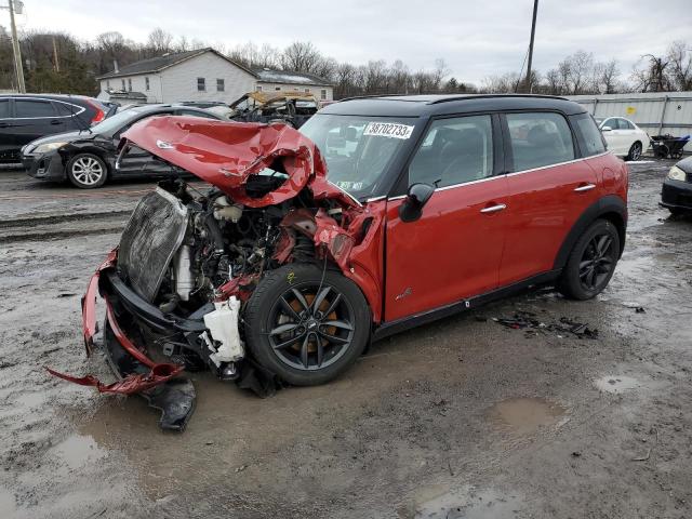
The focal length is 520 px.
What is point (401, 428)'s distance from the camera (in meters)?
3.06

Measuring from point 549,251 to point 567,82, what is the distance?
244 feet

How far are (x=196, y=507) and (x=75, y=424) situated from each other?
1080 millimetres

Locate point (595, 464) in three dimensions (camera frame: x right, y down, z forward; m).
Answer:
(1.32, 1.08, 2.77)

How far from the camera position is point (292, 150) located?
10.2 ft

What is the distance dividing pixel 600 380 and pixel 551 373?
32cm

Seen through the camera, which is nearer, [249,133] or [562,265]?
[249,133]

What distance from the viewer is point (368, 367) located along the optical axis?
12.3 ft

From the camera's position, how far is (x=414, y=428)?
306 centimetres

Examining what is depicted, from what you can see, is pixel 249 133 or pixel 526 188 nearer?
pixel 249 133

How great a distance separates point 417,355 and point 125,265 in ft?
7.28

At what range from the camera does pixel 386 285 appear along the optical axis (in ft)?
11.5

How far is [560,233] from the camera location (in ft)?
14.7

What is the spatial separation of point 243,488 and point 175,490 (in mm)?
327

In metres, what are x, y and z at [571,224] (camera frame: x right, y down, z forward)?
(1.95, -0.30, 4.54)

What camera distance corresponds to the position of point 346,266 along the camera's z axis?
3273 mm

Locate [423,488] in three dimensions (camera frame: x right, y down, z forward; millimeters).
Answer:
(382, 1131, 2592)

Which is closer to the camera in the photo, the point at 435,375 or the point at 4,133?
the point at 435,375

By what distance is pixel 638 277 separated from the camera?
593 cm

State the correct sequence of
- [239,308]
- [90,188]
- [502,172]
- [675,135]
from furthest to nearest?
[675,135] > [90,188] > [502,172] > [239,308]

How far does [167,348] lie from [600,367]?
3.04m

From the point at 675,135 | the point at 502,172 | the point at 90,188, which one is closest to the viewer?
the point at 502,172

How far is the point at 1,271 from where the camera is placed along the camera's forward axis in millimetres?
5594
